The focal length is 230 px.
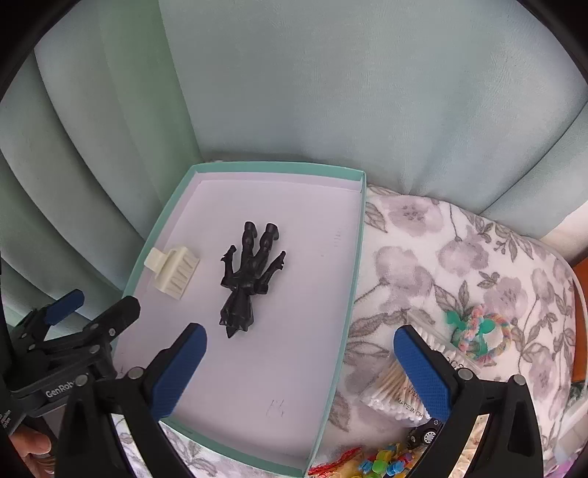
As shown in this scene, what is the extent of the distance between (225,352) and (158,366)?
5.11 inches

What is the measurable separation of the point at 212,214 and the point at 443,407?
281 mm

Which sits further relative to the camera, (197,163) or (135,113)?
(197,163)

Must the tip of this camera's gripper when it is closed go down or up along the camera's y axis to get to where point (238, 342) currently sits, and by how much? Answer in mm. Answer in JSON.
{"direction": "down", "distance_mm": 38}

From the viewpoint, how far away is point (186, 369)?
77mm

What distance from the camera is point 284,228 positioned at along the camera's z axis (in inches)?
9.35

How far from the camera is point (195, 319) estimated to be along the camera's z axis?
203 millimetres

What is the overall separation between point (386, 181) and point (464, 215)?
10.8cm

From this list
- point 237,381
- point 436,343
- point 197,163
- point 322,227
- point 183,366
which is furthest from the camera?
point 197,163

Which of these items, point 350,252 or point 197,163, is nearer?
point 350,252

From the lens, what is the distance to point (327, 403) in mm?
150

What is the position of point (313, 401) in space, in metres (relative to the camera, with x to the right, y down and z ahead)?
(0.012, 0.117, 0.159)

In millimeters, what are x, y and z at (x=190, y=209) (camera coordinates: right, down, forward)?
(-145, -66, 272)

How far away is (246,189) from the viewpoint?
271 mm

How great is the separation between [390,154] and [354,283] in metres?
0.139

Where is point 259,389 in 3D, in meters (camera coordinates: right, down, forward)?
(-0.034, 0.112, 0.168)

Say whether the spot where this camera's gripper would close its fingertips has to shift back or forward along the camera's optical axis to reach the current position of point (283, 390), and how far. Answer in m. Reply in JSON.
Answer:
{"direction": "forward", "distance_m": 0.037}

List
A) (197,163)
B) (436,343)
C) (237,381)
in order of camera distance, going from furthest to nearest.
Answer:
1. (197,163)
2. (237,381)
3. (436,343)

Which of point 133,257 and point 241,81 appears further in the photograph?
point 133,257

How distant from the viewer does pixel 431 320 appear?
0.178 meters

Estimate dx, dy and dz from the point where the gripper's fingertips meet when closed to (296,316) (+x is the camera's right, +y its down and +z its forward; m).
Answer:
(-0.003, 0.014, 0.065)

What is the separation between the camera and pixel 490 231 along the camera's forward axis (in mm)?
204

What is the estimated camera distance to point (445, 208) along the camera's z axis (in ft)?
0.727

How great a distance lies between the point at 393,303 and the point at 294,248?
0.356 feet

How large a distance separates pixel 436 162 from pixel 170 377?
0.264m

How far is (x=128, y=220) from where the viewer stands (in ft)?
0.720

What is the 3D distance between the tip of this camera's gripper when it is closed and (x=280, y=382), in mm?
80
